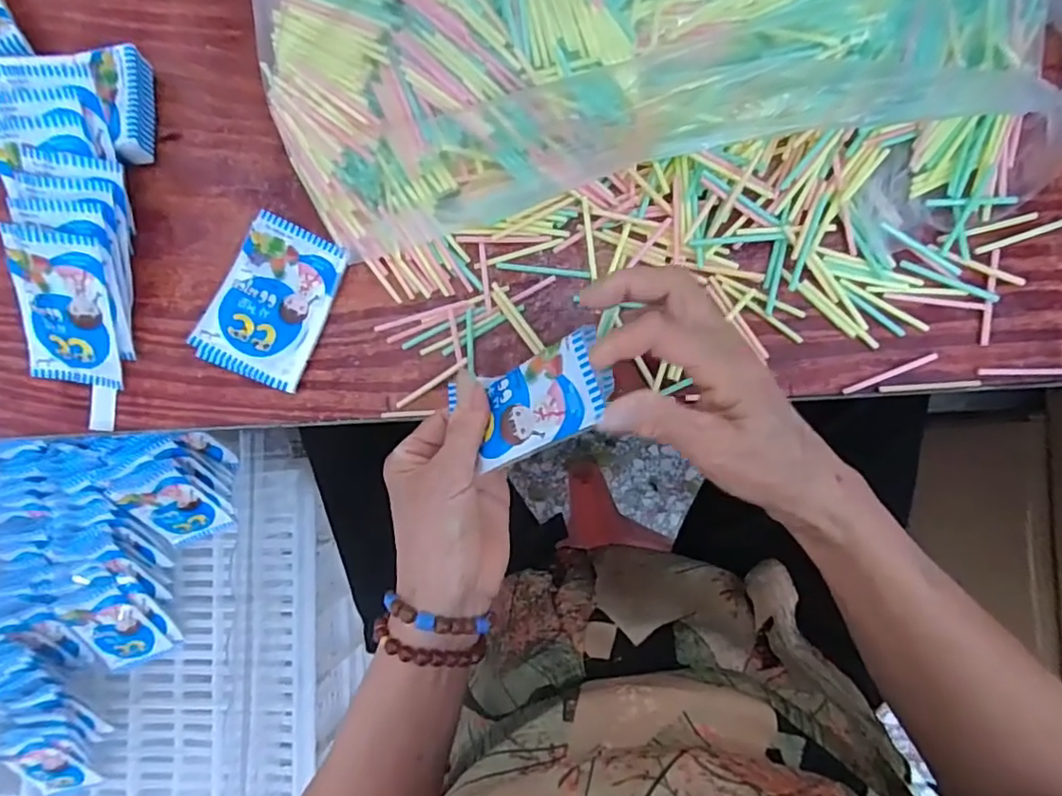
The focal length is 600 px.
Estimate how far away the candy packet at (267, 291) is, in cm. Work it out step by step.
Endpoints: (308, 231), (237, 374)
Actual size ≈ 10.9 cm
Size in pixels = √((308 − 237)² + (374 − 231)²) = 160 px
Depth = focal length × actual size ÷ size in pixels = 600 × 10.9 ÷ 160 = 40.9 cm
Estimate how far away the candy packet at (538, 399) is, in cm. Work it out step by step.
Endpoints: (479, 449), (613, 382)
Actual size ≈ 7.7 cm
Size in pixels = √((613 − 479)² + (449 − 382)²) = 150 px
Depth = focal length × actual size ÷ size in pixels = 600 × 7.7 ÷ 150 = 30.8 cm
